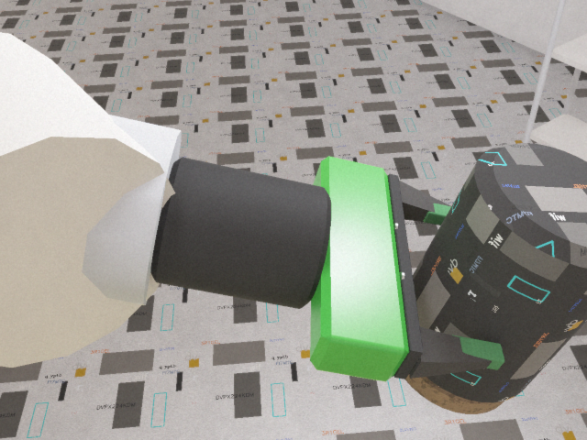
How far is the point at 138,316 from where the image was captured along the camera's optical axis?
1.580m

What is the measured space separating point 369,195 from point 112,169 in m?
0.139

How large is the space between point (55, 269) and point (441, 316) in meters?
0.177

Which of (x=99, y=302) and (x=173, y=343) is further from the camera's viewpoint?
(x=173, y=343)

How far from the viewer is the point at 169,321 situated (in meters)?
1.566

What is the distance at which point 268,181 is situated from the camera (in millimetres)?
294

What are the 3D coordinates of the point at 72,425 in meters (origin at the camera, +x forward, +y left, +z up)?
(1.357, 0.472, -0.441)

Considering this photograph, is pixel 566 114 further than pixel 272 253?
Yes

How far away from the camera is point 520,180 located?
280 mm

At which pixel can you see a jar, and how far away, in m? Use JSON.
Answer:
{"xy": [507, 271], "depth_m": 0.270}

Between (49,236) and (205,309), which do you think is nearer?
(49,236)

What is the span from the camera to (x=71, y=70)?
256.4 cm

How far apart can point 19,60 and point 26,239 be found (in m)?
0.092

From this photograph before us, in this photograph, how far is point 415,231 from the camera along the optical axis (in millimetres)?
1786

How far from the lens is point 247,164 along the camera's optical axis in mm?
2047

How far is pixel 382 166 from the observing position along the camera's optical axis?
79.51 inches

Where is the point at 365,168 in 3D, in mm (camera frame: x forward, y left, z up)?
(349, -40, 29)

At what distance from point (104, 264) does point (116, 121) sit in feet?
0.212
